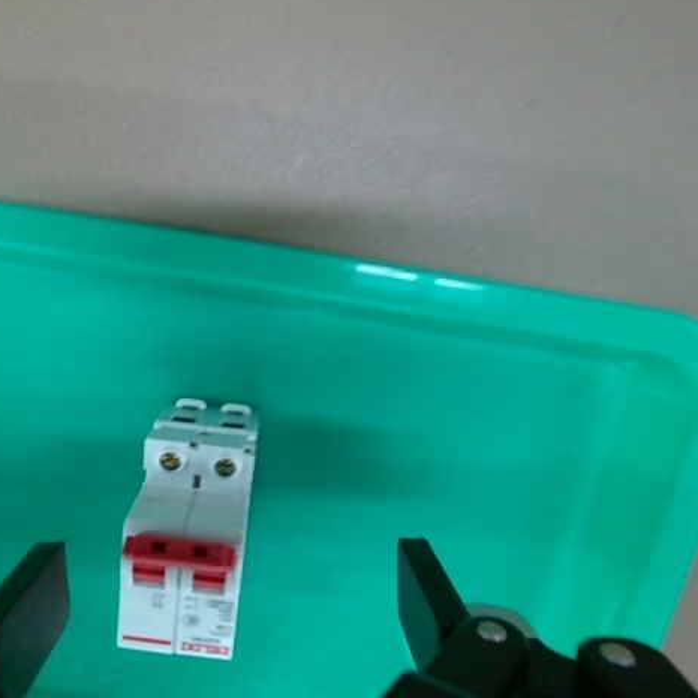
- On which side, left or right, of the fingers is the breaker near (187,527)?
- Left
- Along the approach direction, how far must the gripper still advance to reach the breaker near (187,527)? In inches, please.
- Approx. 0.3in
